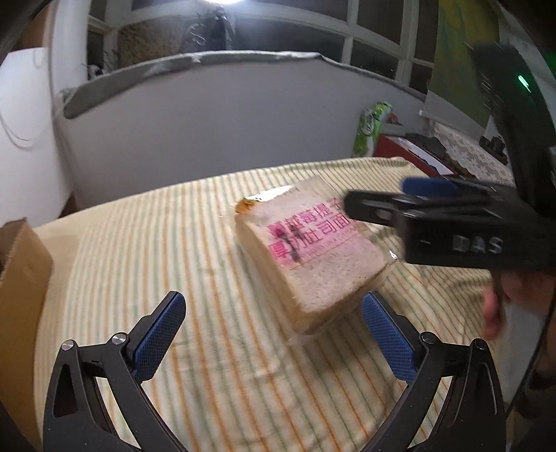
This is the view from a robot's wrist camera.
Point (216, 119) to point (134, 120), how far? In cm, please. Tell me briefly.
Approximately 24.8 cm.
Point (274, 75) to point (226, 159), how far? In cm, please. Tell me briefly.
Approximately 31.4 cm.
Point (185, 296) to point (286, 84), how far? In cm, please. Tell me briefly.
Approximately 65.8 cm.
